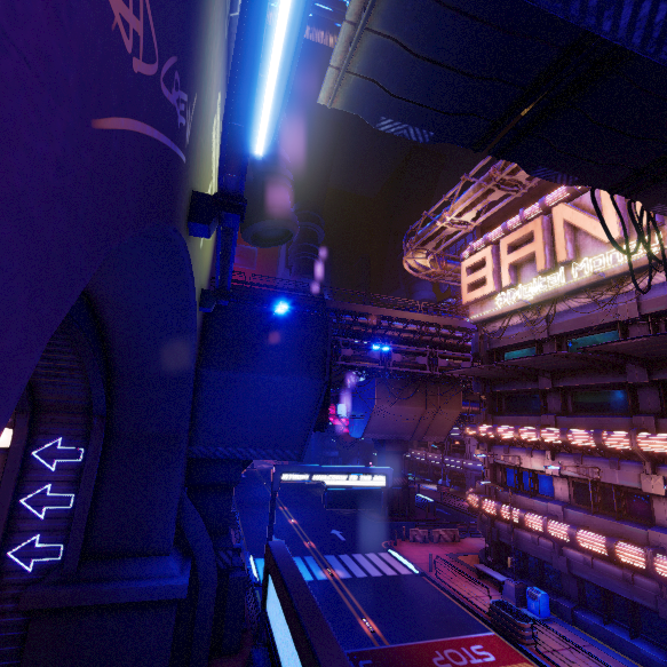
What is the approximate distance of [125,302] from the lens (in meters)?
9.31

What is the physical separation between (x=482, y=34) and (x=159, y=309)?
9.10 m

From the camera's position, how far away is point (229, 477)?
53.4ft

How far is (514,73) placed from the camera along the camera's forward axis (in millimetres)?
6816

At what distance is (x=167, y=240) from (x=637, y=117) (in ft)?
31.7

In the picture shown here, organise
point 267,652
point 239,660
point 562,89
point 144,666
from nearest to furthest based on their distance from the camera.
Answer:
point 267,652
point 562,89
point 144,666
point 239,660

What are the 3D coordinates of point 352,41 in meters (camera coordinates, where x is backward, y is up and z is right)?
(-6.15, 4.98, 0.33)

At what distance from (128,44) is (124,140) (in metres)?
0.53

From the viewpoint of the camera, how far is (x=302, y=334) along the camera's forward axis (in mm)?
14907

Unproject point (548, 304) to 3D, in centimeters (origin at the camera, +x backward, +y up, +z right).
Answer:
(-2174, 172, 1270)

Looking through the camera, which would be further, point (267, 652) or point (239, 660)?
point (239, 660)

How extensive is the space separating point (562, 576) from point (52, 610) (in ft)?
74.9

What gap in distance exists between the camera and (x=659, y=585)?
15126 millimetres

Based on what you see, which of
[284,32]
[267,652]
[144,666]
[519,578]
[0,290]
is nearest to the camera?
[0,290]

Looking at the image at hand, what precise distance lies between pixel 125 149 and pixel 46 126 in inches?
41.2

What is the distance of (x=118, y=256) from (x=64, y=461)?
883 centimetres

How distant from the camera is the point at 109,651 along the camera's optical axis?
36.0 ft

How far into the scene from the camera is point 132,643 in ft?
36.7

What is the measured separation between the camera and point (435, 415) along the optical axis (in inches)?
1537

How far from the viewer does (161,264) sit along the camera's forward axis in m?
7.10

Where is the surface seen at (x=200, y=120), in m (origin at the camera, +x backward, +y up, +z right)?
(-5.62, 3.32, -2.07)

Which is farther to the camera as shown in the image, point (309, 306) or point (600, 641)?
point (309, 306)

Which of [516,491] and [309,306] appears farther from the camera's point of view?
[309,306]
